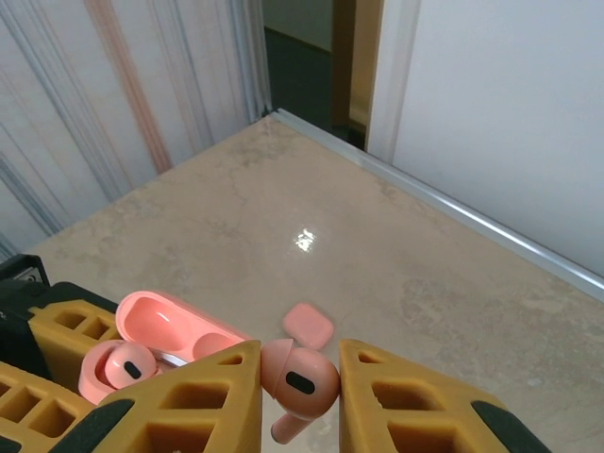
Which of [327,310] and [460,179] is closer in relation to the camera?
[327,310]

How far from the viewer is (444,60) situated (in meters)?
0.56

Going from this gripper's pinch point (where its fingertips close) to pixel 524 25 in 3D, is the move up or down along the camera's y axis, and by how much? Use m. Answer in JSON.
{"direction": "up", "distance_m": 0.280}

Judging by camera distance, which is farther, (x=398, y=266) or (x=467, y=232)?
(x=467, y=232)

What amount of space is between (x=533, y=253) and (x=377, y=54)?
1.324 feet

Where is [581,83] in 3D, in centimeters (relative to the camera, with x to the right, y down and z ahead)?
(34.0, -16.9, 44.4)

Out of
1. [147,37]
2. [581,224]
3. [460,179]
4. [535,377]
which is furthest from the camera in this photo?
[460,179]

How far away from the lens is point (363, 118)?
0.74 m

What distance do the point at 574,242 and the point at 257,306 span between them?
48.6 centimetres

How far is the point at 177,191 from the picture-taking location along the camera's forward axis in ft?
2.12

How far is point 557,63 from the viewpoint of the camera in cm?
45.1

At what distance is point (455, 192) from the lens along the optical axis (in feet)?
2.23

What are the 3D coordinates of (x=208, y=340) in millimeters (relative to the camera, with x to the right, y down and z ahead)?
(-34, 42, 136)

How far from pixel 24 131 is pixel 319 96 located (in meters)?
2.08

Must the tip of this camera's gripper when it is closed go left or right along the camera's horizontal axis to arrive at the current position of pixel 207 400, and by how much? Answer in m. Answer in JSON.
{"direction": "left", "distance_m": 0.019}

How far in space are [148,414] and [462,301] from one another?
0.49 meters

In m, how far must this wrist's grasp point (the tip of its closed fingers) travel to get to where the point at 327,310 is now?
0.40

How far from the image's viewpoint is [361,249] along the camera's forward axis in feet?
1.78

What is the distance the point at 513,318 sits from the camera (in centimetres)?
46.1

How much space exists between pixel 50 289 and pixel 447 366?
0.41m

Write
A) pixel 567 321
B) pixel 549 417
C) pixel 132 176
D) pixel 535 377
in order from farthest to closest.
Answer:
pixel 132 176 → pixel 567 321 → pixel 535 377 → pixel 549 417

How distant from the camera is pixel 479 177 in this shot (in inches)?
24.54

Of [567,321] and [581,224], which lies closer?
[567,321]

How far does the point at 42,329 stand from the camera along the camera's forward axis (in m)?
0.14

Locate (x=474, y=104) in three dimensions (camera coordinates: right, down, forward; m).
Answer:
(0.264, -0.181, 0.559)

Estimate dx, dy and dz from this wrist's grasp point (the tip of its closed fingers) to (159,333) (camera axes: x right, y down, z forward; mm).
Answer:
(-53, 7, 44)

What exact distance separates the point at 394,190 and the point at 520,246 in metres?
0.20
